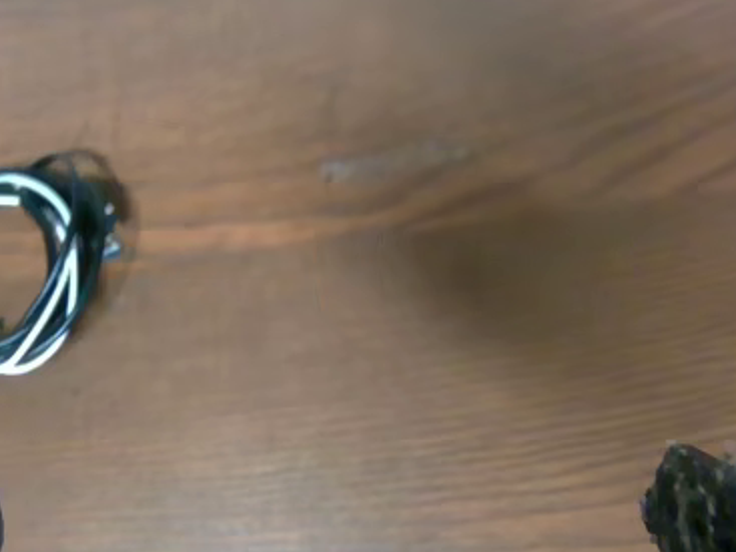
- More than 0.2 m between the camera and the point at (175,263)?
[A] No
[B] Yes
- [B]
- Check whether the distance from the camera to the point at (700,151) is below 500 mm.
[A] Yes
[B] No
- [A]
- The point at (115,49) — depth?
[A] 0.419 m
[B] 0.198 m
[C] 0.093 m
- [A]
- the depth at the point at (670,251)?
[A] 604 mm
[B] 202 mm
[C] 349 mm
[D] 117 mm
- [C]
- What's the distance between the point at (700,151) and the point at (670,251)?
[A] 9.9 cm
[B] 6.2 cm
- [B]
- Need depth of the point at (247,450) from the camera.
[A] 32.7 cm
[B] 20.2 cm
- [A]
